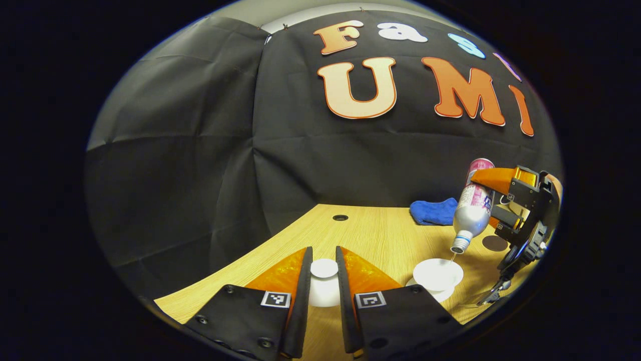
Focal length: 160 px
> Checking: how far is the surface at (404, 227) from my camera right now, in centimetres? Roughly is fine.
That's 43cm.
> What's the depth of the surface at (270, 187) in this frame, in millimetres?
Depth: 676mm.
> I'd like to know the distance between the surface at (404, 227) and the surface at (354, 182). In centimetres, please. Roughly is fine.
About 27cm apart.
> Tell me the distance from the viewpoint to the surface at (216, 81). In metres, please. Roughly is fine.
Estimated at 0.38m.
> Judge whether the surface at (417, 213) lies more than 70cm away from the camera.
No.
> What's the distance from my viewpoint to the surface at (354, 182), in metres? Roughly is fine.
About 0.61m.
